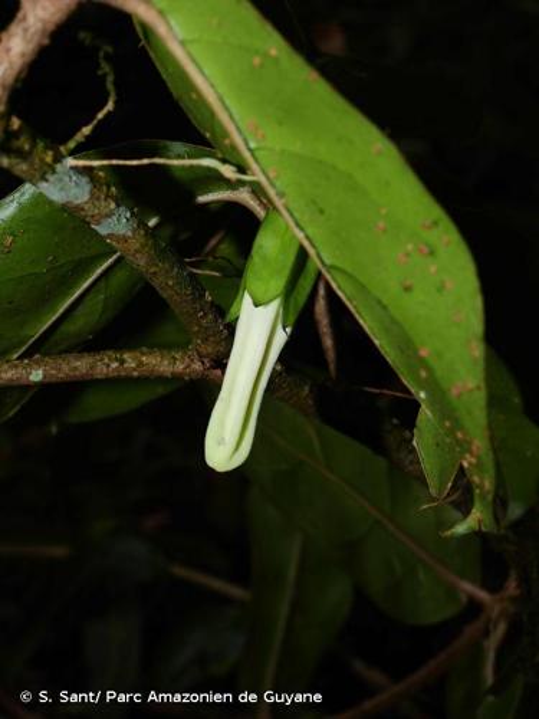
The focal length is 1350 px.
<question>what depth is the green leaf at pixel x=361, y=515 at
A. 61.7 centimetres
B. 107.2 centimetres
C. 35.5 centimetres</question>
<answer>C.</answer>
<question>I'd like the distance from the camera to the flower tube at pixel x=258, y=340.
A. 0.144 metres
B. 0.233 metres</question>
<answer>B.</answer>
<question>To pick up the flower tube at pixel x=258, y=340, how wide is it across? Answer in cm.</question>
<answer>0.8 centimetres</answer>
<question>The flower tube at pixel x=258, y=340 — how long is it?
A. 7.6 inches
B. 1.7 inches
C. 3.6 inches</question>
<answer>B.</answer>
